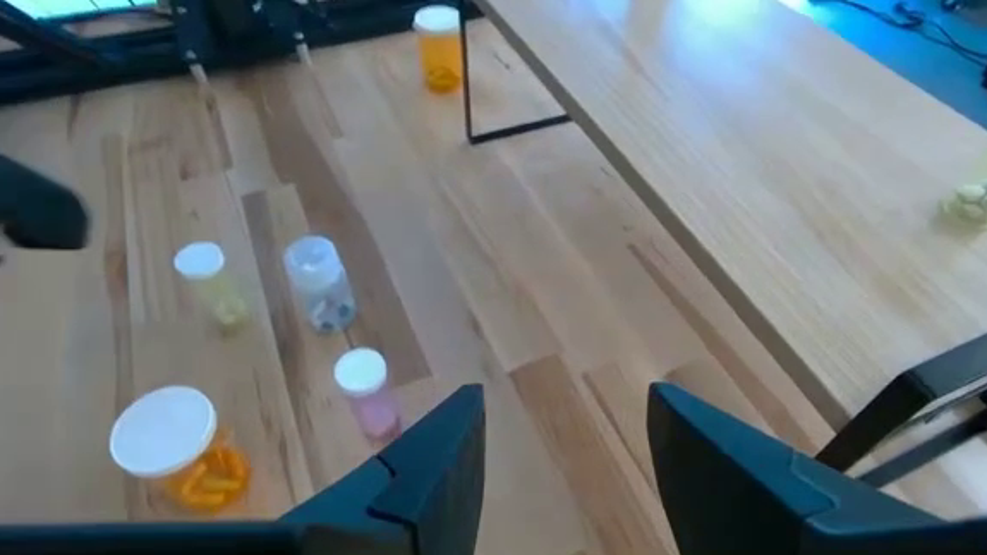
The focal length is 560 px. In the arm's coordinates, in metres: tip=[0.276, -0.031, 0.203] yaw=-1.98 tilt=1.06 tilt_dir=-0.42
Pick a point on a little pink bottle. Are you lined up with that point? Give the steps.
Little pink bottle: at (366, 390)
Spot straight below the gripper: below the picture
Gap right in the picture ≈ -0.091 m
Gap up in the picture ≈ 0.098 m
Picture right, in the arm's axes = (cos(yaw), sin(yaw)) = (cos(-1.98), sin(-1.98)) = (-0.398, -0.917)
Picture up, in the arm's axes = (-sin(yaw), cos(yaw)) = (0.917, -0.398)
Move = gap right × picture right + gap up × picture up = -0.091 × (-0.398, -0.917) + 0.098 × (0.917, -0.398) = (0.126, 0.044) m
New position = tip + move = (0.276, -0.031) + (0.126, 0.044) = (0.402, 0.013) m
Distance to move = √(0.126² + 0.044²) = 0.133 m
Lined up (within 0.02 m)? 0.133 ≥ 0.02, so no
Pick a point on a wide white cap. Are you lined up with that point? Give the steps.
Wide white cap: at (175, 449)
Spot straight below the gripper: below the picture
Gap right in the picture ≈ -0.171 m
Gap up in the picture ≈ 0.061 m
Picture right, in the arm's axes = (cos(yaw), sin(yaw)) = (cos(-1.98), sin(-1.98)) = (-0.398, -0.917)
Picture up, in the arm's axes = (-sin(yaw), cos(yaw)) = (0.917, -0.398)
Move = gap right × picture right + gap up × picture up = -0.171 × (-0.398, -0.917) + 0.061 × (0.917, -0.398) = (0.124, 0.133) m
New position = tip + move = (0.276, -0.031) + (0.124, 0.133) = (0.400, 0.102) m
Distance to move = √(0.124² + 0.133²) = 0.182 m
Lined up (within 0.02 m)? 0.182 ≥ 0.02, so no
